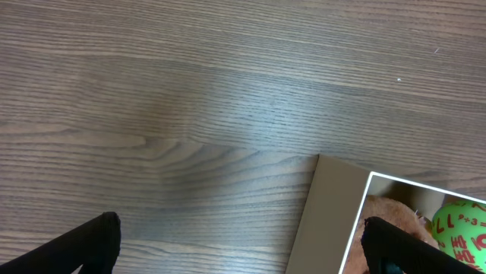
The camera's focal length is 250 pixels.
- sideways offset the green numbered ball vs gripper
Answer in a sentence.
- Measured sideways from the fingers, the position of the green numbered ball is 20.3 cm to the right.
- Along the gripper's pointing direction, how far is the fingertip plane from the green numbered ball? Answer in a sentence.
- The fingertips would come level with the green numbered ball after a forward move of 10.1 cm.
